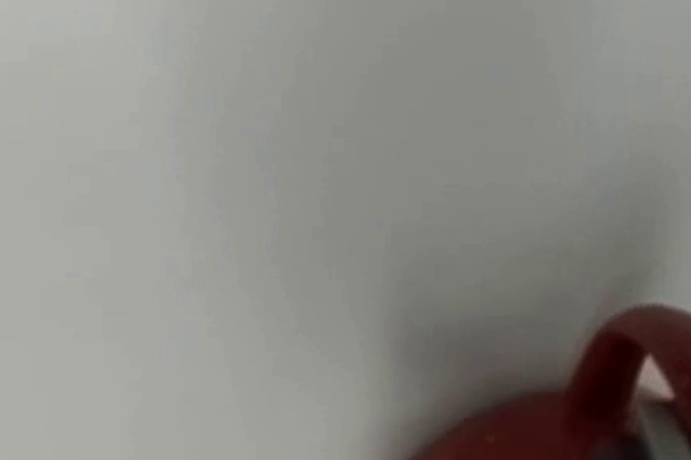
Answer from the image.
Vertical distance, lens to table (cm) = 16.8
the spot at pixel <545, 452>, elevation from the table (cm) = 1.6
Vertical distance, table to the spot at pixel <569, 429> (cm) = 1.5
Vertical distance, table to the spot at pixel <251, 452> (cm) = 0.0
